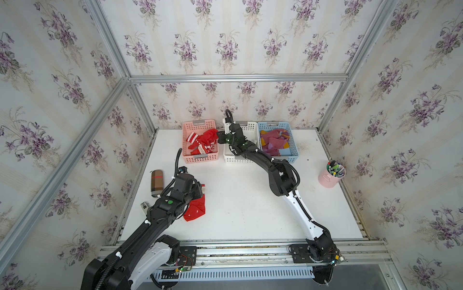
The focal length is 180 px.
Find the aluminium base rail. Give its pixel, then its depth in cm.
(229, 252), 75.8 cm
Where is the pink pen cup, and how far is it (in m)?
(329, 177), 0.880 m
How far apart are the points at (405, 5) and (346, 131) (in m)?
0.567
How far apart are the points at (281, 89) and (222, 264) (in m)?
0.953
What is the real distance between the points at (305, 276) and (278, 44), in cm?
103.8
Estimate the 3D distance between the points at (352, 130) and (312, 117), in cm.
27.3
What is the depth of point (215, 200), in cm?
89.7
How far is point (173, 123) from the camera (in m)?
1.204
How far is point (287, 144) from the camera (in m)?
1.114
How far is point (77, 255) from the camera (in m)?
0.650
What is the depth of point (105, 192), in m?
0.804
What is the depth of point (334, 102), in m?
1.075
